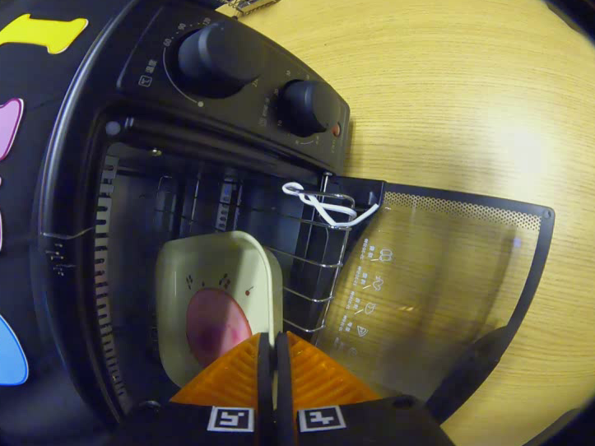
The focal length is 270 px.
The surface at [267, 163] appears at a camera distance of 13.9 cm.
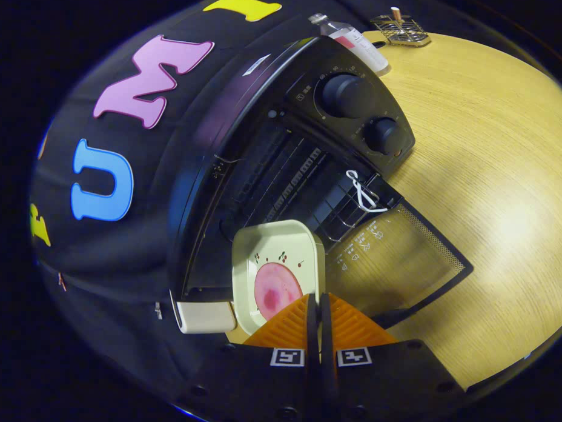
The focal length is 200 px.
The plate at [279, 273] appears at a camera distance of 18.3 cm.
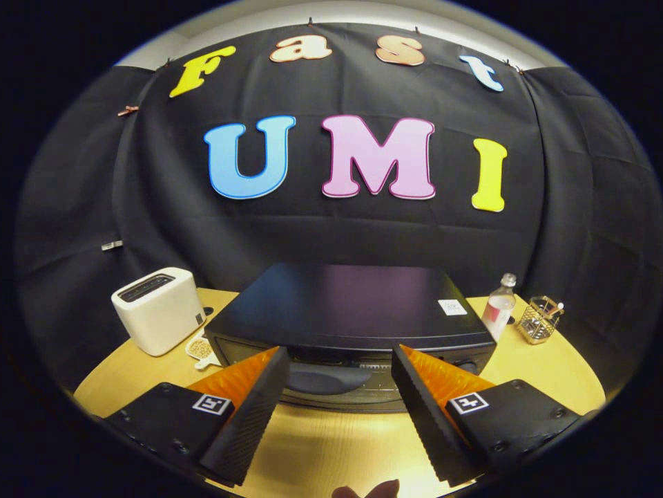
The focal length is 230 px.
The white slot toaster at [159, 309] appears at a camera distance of 35.5 cm.
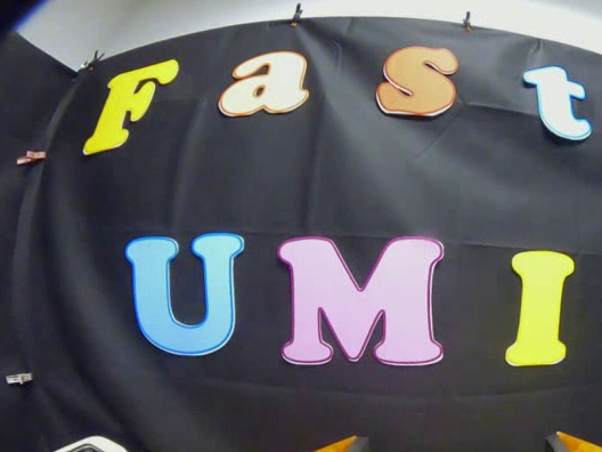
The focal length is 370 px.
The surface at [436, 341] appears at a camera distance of 76.5 cm.
